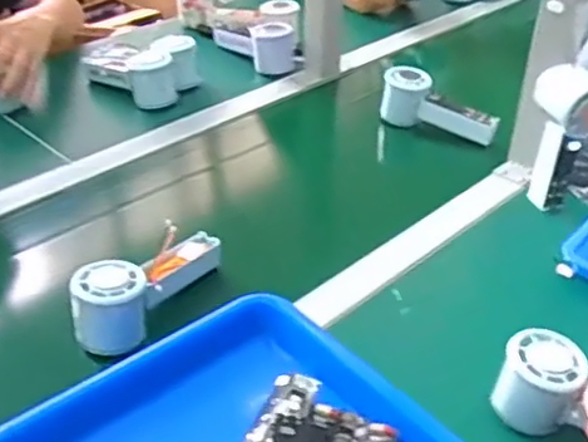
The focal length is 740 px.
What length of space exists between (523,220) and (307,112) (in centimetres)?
53.4

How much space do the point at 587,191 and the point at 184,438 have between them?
19.40 inches

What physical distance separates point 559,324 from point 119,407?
15.63 inches

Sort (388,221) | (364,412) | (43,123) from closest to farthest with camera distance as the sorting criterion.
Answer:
(364,412) → (43,123) → (388,221)

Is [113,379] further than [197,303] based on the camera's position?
No

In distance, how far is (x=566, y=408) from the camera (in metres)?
0.53

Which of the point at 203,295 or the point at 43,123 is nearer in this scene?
the point at 203,295

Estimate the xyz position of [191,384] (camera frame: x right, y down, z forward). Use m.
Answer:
(-0.091, 0.145, 0.659)

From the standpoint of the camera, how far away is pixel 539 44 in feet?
2.57

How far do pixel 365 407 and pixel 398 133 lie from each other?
50.0cm

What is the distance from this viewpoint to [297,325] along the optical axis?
57.2 centimetres

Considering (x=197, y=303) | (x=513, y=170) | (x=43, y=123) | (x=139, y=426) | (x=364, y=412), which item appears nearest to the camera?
(x=364, y=412)

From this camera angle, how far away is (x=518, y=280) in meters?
0.71

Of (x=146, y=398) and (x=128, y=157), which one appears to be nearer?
(x=146, y=398)

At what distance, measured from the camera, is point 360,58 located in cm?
112.3

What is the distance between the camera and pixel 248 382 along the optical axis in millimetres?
705

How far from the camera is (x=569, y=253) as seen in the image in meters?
0.70

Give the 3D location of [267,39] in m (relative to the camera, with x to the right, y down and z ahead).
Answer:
(-0.037, -0.252, 1.033)

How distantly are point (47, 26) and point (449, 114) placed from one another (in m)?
0.55

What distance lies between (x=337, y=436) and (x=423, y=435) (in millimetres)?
57

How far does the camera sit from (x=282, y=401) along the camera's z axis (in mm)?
517

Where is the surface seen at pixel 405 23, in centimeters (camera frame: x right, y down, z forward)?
(20.2, -35.8, 133.8)

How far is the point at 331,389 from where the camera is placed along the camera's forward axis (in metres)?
0.55
